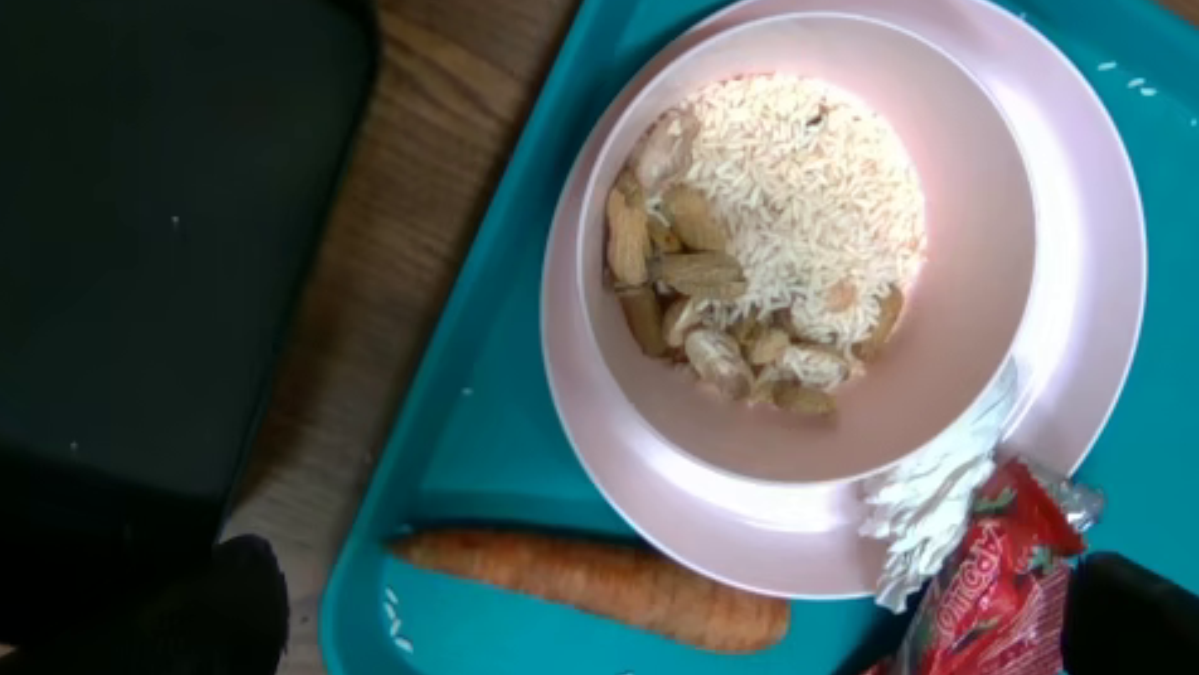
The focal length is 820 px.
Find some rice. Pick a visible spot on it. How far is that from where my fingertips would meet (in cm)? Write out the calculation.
Where the fingertips would meet: pixel (669, 583), depth ~ 9.5 cm
Rice: pixel (802, 167), depth ~ 23.3 cm
Ahead = object depth - fingertip depth = 23.3 - 9.5 = 13.8 cm
Right of the fingertips ~ 3.6 cm
Down from the fingertips ~ -7.0 cm
Distance = sqrt(ahead**2 + right**2 + down**2) = sqrt(13.8**2 + 3.6**2 + (-7.0)**2) = 15.9 cm
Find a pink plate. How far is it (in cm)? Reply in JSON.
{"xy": [761, 535], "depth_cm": 26.1}
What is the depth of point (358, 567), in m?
0.243
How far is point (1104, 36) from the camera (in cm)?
25.7
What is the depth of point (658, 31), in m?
0.237
